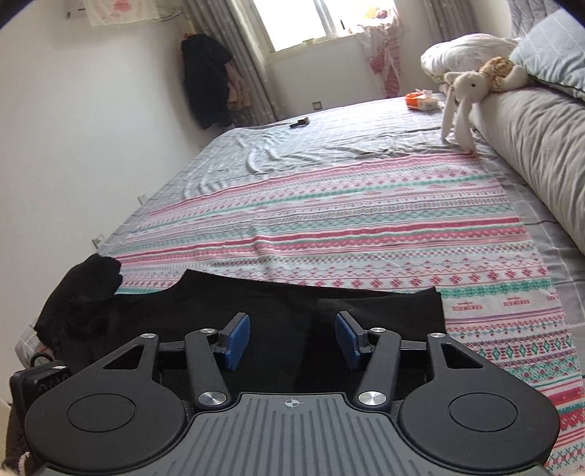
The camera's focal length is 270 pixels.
- For the log: distance between the plush rabbit seen at [460, 91] and the striped blanket seen at [329, 227]?
- approximately 48.2 cm
- How far away does the striped blanket seen at [329, 227] sit from the point where this was shot?
- approximately 48.7 cm
- what depth is the plush rabbit seen at [460, 91] at
- approximately 48.2 cm
- Depth estimate for the spot at [206, 93], please.
- approximately 202.6 cm
- How far back from the lens is the spot at [170, 110]?
- approximately 192.9 cm
- Tell me the distance from the camera to the spot at [116, 296].
- approximately 51.1 cm
